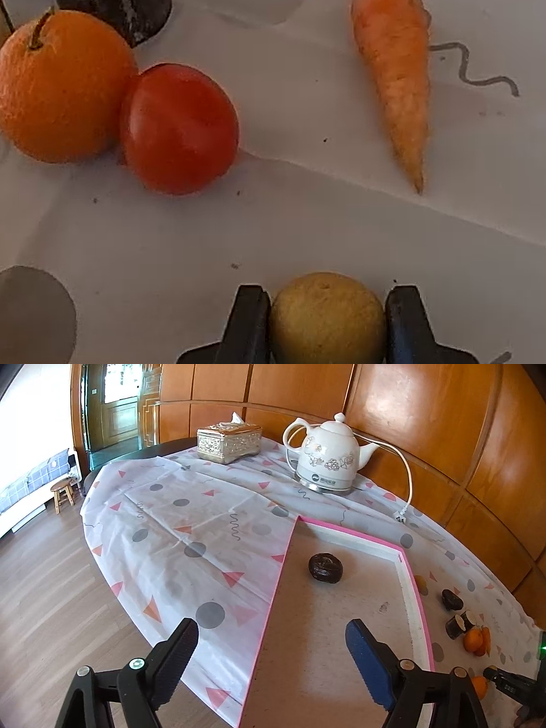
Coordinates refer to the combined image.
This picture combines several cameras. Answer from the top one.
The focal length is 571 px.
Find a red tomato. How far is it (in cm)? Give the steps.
Location: (179, 128)
Opposite edges: (179, 64), (179, 195)
Apparent size = 195 - 64 = 131 px
True size: about 3.1 cm
Depth = focal length * true size / apparent size = 571 * 3.1 / 131 = 13.5 cm
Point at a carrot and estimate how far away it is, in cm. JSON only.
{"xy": [397, 70], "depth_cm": 14.6}
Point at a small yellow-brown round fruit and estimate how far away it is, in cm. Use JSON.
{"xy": [327, 345], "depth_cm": 10.7}
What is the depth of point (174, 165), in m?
0.126
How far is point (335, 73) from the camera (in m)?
0.160
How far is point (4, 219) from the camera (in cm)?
13.3
